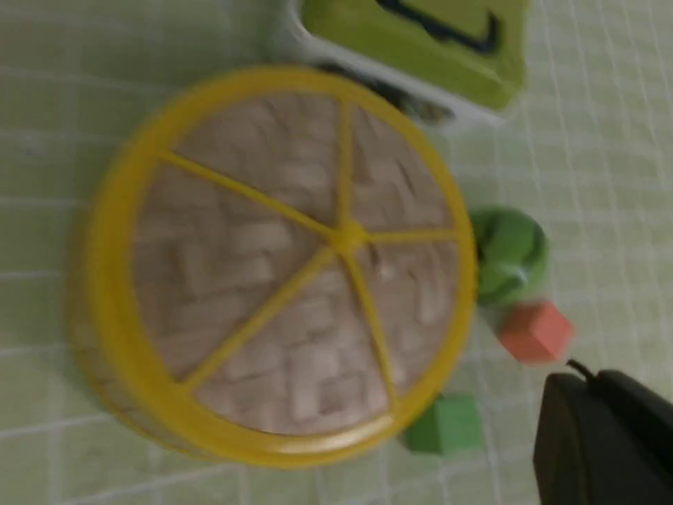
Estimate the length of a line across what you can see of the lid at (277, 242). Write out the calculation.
Real span ≈ 20.5 cm
Edges: (250, 463), (300, 69)
Apparent span = √((300 - 250)² + (463 - 69)²) = 397 px
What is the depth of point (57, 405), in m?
0.331
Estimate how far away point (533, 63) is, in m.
0.600
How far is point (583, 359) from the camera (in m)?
0.524
